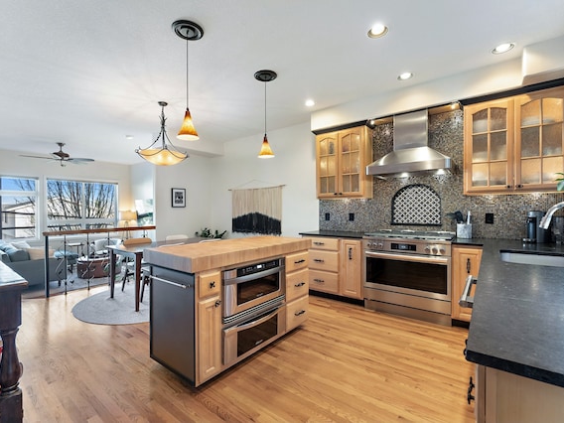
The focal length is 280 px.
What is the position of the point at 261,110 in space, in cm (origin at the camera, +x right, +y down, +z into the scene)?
(-32, -154, 422)

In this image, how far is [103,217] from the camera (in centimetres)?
801

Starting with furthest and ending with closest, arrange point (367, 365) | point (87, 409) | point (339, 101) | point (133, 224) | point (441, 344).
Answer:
point (133, 224) → point (339, 101) → point (441, 344) → point (367, 365) → point (87, 409)

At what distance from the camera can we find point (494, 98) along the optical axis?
122 inches

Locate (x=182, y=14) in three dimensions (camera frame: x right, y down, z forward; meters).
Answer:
(-0.75, -1.48, 2.05)

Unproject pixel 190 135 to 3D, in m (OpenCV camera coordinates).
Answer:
(-0.89, -0.74, 2.64)

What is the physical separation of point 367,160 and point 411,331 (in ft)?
7.33

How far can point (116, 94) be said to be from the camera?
3.40m

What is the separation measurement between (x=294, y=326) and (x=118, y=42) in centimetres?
310

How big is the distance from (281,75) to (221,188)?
3.70 m

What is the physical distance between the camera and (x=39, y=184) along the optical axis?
671 cm

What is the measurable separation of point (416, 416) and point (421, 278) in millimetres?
1778

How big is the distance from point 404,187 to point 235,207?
347 cm

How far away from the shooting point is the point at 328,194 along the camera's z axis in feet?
14.1

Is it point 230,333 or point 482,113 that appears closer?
point 230,333

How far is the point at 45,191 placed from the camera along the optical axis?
22.2ft

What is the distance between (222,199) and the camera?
21.0ft

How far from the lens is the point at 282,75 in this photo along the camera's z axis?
3.11 meters

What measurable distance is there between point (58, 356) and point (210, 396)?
1.57m

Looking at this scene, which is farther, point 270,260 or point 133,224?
point 133,224

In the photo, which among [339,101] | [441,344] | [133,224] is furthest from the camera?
[133,224]

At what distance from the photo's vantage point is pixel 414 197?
3.85 metres

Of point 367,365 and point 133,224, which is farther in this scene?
point 133,224
